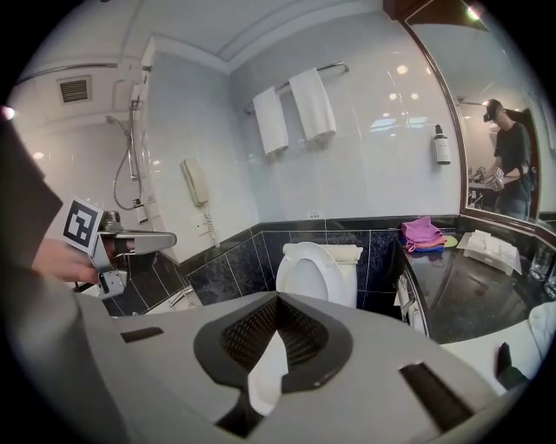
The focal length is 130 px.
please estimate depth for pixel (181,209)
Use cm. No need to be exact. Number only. 49
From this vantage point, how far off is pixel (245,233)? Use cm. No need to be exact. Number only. 82
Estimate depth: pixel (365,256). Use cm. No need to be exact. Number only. 62
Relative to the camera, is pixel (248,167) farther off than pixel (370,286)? Yes.
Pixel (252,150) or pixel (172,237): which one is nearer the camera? pixel (172,237)
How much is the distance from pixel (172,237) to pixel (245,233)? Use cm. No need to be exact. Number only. 61
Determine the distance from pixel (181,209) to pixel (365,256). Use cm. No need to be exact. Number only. 93
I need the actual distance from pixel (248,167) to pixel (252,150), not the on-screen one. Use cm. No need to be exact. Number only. 12
